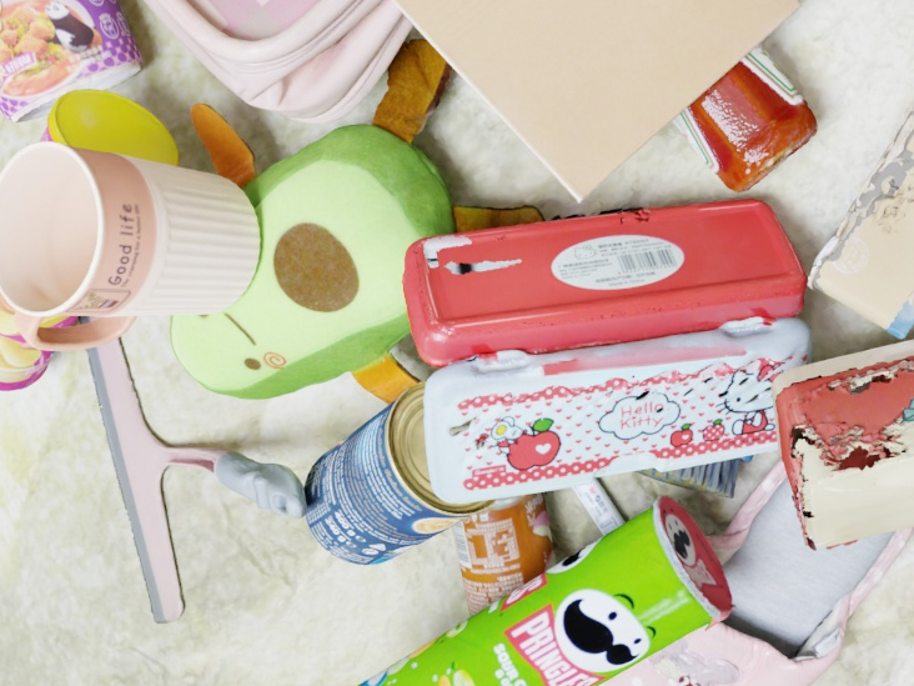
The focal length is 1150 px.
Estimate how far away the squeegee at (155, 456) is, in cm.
70.7
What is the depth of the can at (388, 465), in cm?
63.6
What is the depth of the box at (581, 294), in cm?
58.8
